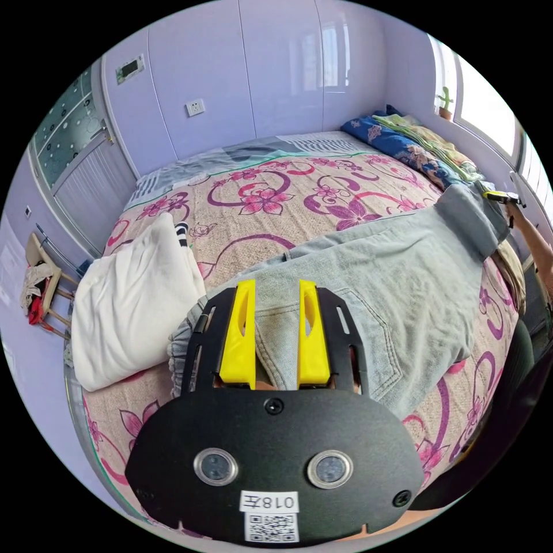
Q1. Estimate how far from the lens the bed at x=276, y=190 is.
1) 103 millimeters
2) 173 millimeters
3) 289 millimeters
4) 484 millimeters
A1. 4

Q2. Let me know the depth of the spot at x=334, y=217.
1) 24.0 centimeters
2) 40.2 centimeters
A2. 2

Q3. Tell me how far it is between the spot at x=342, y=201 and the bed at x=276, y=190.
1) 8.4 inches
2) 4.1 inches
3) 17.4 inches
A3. 1

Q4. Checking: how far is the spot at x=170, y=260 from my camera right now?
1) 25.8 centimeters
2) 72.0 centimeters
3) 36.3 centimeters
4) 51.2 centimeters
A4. 1

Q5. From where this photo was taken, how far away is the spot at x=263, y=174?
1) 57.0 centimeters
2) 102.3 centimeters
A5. 1

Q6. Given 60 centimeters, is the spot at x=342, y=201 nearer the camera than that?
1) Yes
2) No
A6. 1

